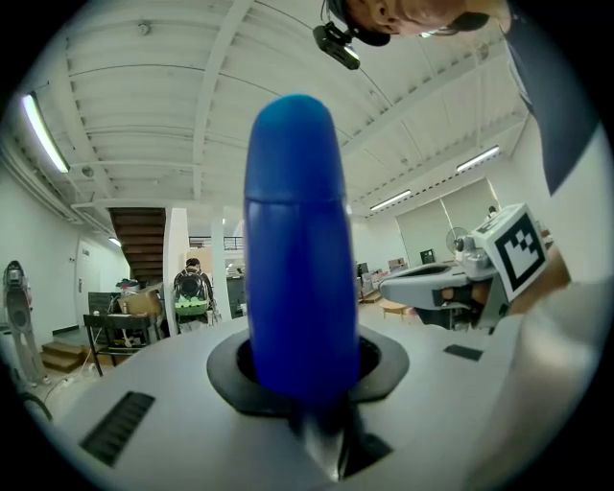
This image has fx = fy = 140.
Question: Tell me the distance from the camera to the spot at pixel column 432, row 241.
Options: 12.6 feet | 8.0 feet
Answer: 12.6 feet

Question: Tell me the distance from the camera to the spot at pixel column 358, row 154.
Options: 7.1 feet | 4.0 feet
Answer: 7.1 feet

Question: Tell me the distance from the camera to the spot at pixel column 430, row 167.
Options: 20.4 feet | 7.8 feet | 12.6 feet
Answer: 7.8 feet

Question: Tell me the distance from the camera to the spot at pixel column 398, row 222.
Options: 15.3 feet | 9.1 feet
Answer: 15.3 feet

